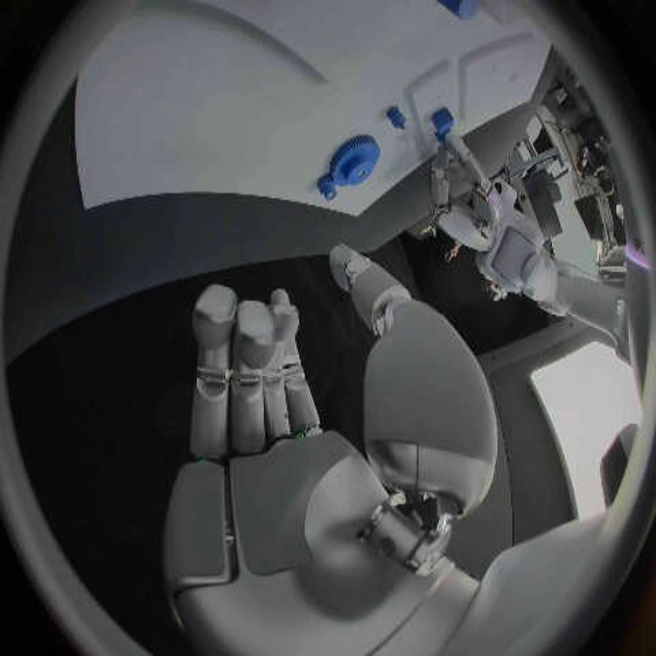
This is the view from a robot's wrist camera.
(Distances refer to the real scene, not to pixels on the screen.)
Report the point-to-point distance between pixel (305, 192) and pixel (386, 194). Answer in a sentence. The 3D distance between pixel (305, 192) and pixel (386, 194) comes to 208 millimetres.
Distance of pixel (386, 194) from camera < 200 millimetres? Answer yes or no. No
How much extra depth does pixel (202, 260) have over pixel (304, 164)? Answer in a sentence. From the viewpoint, pixel (202, 260) is farther than pixel (304, 164) by approximately 59 millimetres.
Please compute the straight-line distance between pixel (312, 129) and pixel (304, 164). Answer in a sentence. Pixel (304, 164) lies at a distance from pixel (312, 129) of about 39 millimetres.
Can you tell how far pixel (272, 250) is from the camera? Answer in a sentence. The distance between the lens and pixel (272, 250) is 324 millimetres.
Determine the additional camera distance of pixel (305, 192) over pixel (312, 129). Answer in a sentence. The depth gap between pixel (312, 129) and the farther pixel (305, 192) is 82 millimetres.
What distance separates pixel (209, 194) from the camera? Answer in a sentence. The depth at pixel (209, 194) is 134 millimetres.
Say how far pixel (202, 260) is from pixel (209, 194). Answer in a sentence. Going straight from pixel (202, 260) to pixel (209, 194) covers 109 millimetres.
